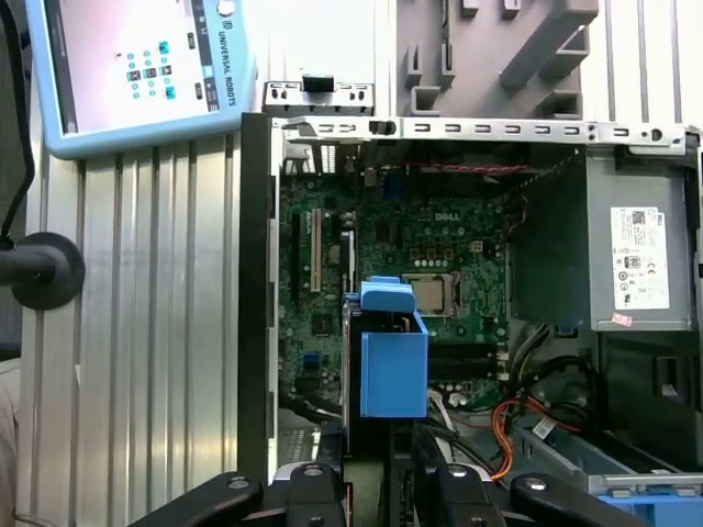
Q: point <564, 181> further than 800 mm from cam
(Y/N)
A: N.
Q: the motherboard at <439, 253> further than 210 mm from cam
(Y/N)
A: Y.
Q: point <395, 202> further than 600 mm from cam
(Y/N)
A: N.
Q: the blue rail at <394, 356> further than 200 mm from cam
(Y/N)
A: N.
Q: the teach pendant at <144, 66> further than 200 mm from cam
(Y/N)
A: Y.
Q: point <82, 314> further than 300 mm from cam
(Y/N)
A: Y.
